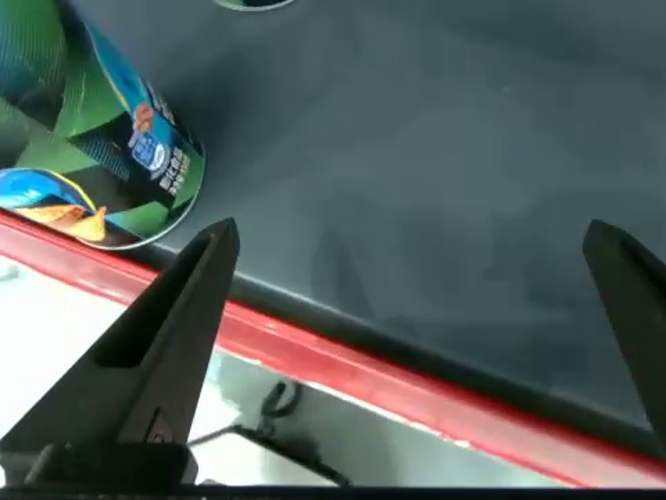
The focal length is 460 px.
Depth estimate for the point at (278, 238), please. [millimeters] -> Roughly 183 millimeters.
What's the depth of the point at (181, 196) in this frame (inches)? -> Maybe 7.2 inches.
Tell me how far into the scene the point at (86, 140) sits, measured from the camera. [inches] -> I'd estimate 5.4 inches.
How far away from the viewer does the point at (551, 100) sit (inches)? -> 7.2 inches or so.
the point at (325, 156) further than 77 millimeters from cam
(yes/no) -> Yes
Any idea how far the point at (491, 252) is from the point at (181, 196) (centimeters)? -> Best guess: 12.0 centimeters.
